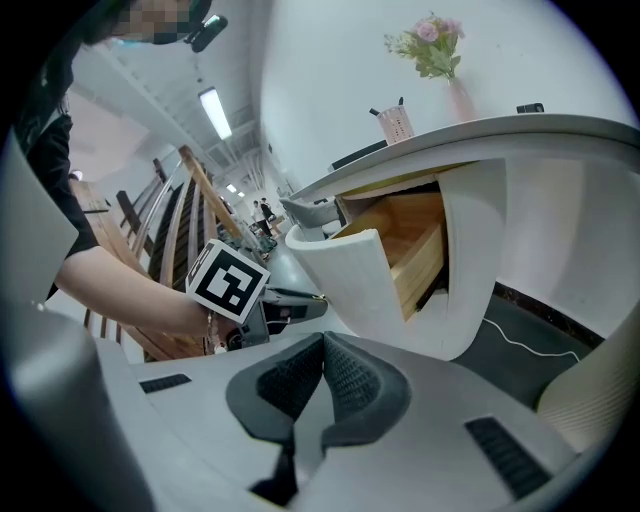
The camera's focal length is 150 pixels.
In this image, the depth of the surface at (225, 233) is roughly 208.4 cm.
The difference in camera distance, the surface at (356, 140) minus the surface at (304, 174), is -110.7 cm.
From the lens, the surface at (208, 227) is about 148.9 cm away.
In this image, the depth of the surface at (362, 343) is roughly 8.6 cm.
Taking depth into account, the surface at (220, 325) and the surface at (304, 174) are 213.0 cm apart.
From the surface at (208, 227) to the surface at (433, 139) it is 201.3 cm.
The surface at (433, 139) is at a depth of 6.8 cm.
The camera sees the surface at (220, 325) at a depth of 15.7 cm.
